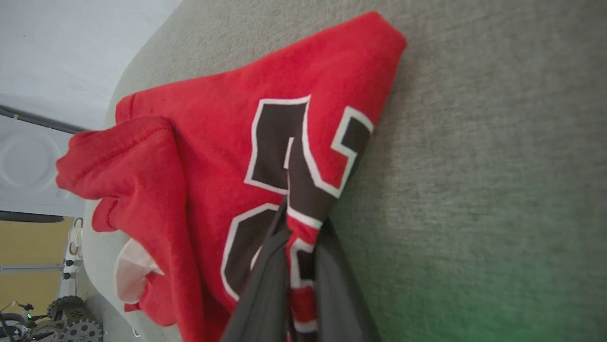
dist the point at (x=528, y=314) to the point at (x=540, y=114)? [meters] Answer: I get 0.06 meters.
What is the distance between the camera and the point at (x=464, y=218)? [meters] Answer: It's about 0.07 meters away.
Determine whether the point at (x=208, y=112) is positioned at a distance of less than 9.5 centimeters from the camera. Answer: no
